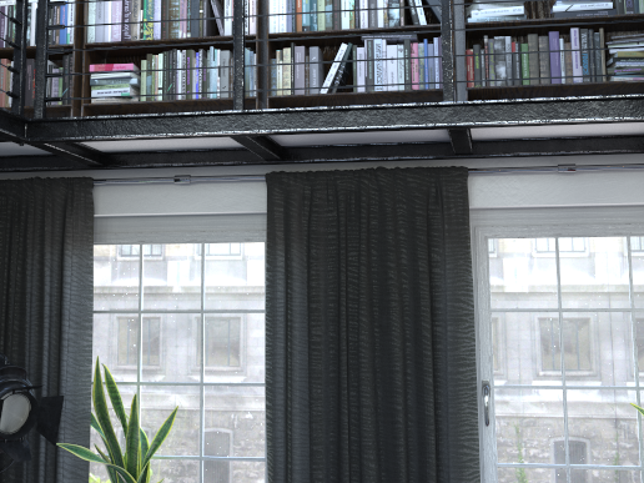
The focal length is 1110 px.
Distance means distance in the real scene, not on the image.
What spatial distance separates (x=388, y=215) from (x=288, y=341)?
73 cm

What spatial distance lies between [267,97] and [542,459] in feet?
6.70

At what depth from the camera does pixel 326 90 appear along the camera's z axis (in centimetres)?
502

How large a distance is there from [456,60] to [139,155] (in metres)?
1.59

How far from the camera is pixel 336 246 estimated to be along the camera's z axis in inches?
202

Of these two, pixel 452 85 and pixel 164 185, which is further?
pixel 164 185

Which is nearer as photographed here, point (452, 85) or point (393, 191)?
point (452, 85)

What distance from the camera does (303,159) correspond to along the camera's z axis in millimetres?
5223

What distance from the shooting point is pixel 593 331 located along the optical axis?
5.16 meters

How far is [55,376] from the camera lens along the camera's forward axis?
526 centimetres

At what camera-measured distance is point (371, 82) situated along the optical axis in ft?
16.3

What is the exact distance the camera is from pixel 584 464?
16.9ft

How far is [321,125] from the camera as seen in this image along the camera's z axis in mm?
4328

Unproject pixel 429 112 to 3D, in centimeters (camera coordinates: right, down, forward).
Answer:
(42, -50, 426)

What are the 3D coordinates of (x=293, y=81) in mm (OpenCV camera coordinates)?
(-128, -732, 5039)

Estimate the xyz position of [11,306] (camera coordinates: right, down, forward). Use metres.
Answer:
(-1.50, 0.31, 5.37)

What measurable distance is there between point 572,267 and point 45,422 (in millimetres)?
2438

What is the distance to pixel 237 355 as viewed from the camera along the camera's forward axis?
5.41 metres

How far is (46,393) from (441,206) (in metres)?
2.05

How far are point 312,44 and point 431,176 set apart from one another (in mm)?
854

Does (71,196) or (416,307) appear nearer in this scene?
(416,307)

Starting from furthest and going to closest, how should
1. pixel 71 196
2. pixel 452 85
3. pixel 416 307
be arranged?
pixel 71 196, pixel 416 307, pixel 452 85

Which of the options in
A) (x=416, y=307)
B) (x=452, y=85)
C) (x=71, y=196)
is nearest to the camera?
(x=452, y=85)
